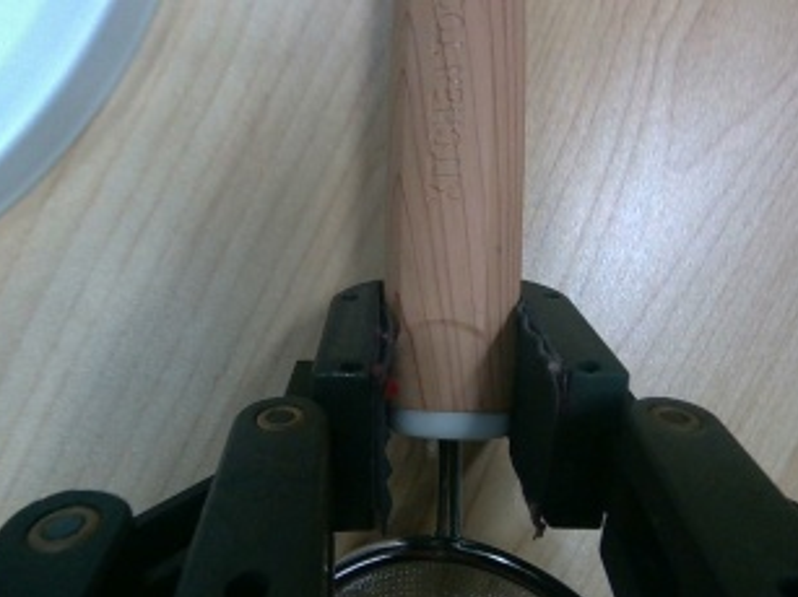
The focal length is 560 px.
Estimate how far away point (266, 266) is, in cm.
11.1
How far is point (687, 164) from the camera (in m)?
0.111
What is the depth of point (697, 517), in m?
0.055
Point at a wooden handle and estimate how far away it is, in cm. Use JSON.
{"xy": [456, 180], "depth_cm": 8.4}
